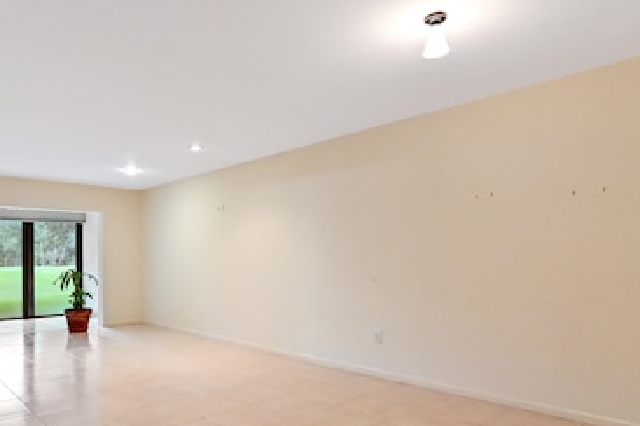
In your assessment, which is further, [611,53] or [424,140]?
[424,140]

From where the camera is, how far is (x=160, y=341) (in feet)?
19.5

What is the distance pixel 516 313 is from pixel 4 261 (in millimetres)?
8780

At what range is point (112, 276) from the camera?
7.33 metres

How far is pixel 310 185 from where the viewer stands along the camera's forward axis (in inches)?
205

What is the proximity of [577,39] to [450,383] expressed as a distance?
2672 mm

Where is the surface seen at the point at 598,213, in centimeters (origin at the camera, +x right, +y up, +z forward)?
(186, -4, 348)

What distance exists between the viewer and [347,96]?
386 centimetres

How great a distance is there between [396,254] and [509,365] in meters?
1.33

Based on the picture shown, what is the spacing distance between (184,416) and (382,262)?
2.36m

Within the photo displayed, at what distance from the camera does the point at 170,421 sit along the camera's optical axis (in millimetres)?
2960

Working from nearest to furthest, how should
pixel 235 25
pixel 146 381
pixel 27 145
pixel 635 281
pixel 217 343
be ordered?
pixel 235 25
pixel 635 281
pixel 146 381
pixel 27 145
pixel 217 343

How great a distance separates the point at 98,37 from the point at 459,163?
9.73 feet

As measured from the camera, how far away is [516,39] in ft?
10.0

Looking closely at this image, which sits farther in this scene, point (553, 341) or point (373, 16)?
point (553, 341)

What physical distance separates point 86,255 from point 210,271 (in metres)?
3.70

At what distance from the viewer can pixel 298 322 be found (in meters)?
5.16

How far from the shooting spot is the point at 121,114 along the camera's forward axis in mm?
3853

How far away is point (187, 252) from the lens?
6.77 m

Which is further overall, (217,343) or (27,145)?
(217,343)

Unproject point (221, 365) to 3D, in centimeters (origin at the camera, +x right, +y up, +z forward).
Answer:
(-110, -170, 467)

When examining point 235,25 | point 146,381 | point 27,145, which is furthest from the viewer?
point 27,145

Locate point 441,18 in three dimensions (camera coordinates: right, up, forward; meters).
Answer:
(0.61, 1.03, 2.72)
